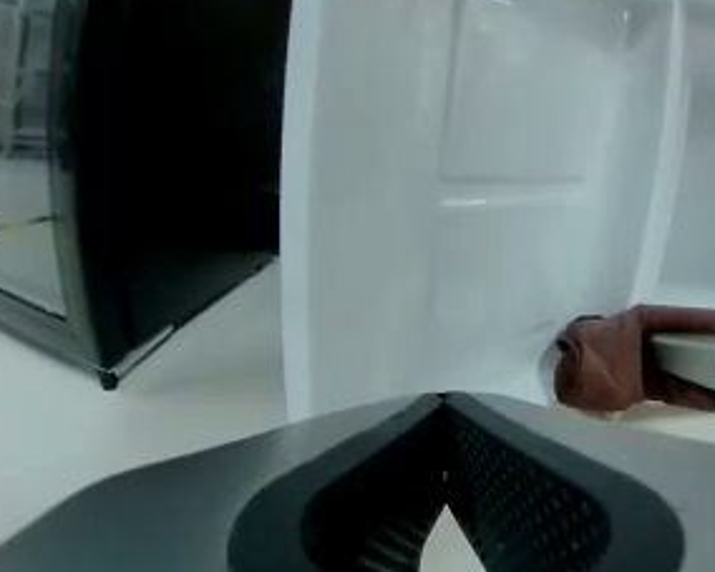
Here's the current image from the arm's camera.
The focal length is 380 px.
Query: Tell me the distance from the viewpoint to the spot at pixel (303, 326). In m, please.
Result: Roughly 0.141 metres from the viewpoint.
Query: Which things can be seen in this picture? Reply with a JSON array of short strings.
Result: ["black box-like object with a glossy panel", "large white panel", "reddish-brown object", "gripper", "white surface"]
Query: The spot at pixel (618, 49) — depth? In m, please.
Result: 0.206 metres.
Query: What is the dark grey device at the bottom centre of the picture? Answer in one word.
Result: Gripper
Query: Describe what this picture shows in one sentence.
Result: A dark grey gripper points toward a large white panel, with a black box-like object on the left and a reddish-brown object on the right.
